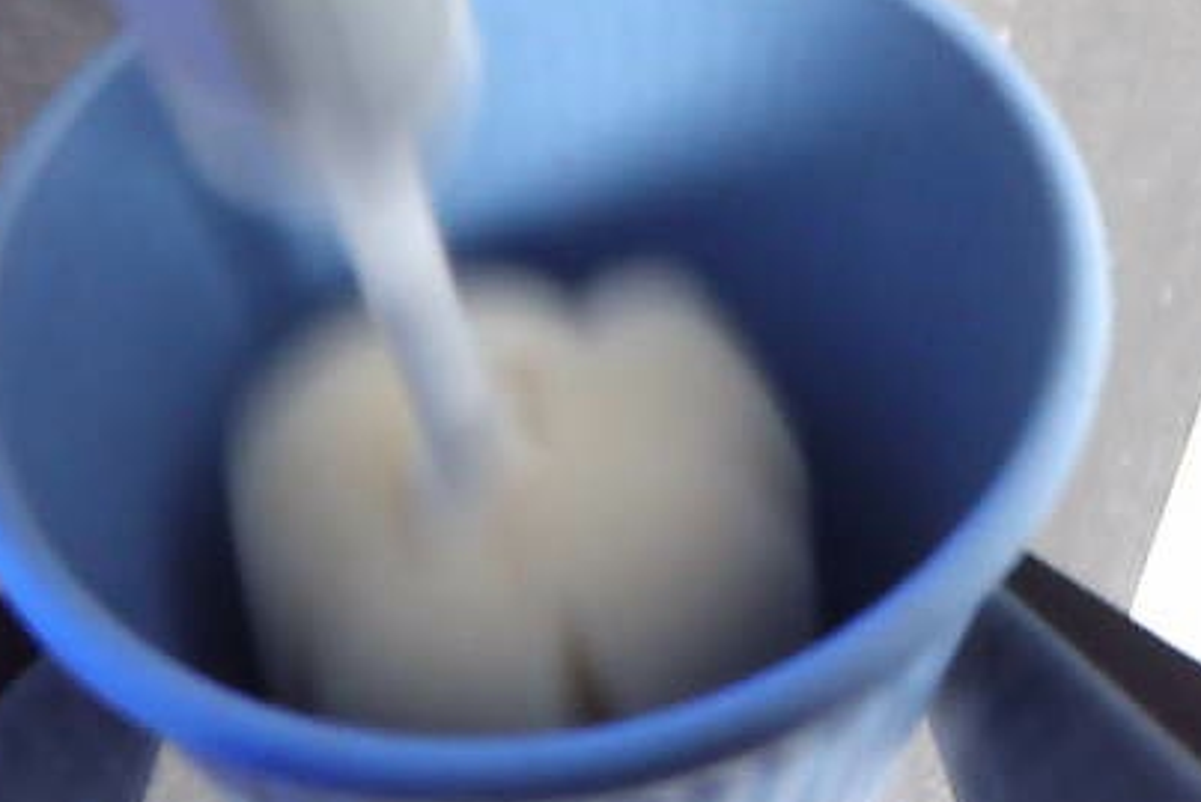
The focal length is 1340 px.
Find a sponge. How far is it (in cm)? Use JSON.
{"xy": [531, 496], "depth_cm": 10.7}
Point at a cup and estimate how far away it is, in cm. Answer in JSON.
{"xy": [555, 96], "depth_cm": 12.4}
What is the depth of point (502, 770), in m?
0.065
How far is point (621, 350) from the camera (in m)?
0.119
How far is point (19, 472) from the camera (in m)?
0.077
